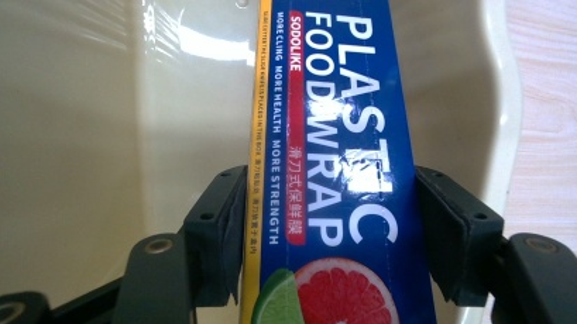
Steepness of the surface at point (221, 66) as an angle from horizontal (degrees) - 0°
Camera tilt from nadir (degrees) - 15°
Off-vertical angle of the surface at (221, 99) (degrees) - 89°
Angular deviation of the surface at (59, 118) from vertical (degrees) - 3°
